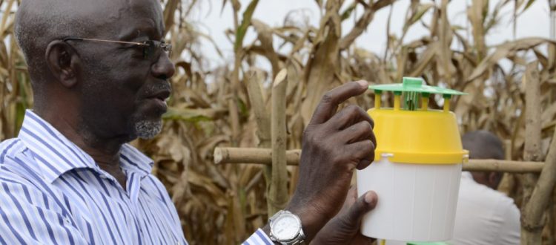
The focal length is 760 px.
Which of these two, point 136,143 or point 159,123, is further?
point 136,143

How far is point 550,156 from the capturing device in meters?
2.62

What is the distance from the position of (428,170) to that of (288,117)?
1960 mm

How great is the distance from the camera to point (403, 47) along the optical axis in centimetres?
378

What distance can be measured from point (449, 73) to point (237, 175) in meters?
1.09

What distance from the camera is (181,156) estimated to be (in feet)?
10.7

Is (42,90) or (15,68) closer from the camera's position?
(42,90)

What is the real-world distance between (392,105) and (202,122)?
3.90 ft

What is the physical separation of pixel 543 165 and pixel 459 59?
193 cm

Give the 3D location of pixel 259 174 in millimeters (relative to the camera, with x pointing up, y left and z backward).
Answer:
(-225, 79, -3314)

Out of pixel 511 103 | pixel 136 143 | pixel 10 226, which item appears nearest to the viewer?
pixel 10 226

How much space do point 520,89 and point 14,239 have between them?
3.39m

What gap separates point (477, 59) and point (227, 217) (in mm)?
1651

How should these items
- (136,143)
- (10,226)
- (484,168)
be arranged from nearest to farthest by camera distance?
(10,226), (484,168), (136,143)

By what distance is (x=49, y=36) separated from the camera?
175 cm

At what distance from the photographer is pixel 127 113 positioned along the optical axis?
180cm

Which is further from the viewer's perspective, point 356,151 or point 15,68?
point 15,68

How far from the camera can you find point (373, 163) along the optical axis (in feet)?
5.10

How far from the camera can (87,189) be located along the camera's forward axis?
1.67m

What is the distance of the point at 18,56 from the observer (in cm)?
374

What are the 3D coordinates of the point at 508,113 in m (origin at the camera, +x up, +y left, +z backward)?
(0.06, -1.51, -5.00)

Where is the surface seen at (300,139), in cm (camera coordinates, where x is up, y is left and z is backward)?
(-7, -9, -310)

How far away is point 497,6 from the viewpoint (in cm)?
453
